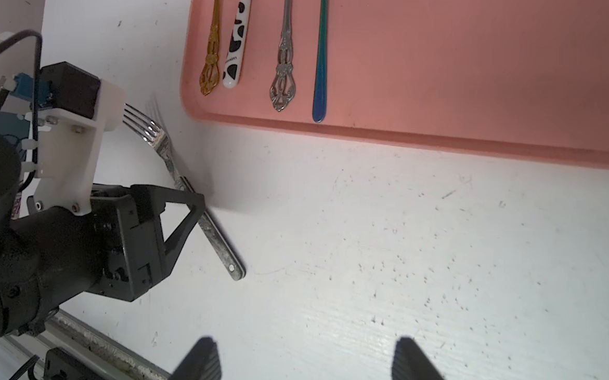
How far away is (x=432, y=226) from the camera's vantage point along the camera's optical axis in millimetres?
247

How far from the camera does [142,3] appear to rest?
40.1 cm

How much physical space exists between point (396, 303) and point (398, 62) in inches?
6.49

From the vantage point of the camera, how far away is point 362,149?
271 mm

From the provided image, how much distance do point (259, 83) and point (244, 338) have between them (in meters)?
0.216

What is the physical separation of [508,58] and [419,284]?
0.153 metres

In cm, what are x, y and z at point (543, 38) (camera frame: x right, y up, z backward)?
(14.9, 8.9, -21.1)

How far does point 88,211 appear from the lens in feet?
0.796

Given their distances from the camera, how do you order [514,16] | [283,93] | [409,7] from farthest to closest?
1. [283,93]
2. [409,7]
3. [514,16]

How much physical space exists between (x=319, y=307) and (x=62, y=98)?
230 mm

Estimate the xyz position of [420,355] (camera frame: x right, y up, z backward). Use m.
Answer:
(0.028, -0.037, -0.089)

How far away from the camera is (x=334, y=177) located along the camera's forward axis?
11.11 inches

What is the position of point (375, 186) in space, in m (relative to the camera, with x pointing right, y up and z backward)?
(0.054, 0.003, -0.266)

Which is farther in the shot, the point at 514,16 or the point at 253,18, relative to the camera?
the point at 253,18

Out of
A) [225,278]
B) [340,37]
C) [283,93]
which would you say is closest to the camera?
[340,37]

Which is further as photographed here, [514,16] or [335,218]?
[335,218]

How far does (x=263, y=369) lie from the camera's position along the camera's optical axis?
317 mm

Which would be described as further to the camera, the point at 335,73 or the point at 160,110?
the point at 160,110

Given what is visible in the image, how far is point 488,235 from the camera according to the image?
0.231 metres

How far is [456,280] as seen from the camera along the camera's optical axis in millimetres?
241

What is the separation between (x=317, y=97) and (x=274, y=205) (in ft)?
0.314

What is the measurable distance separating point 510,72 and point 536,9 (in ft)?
0.128

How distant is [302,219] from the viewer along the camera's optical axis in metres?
0.297
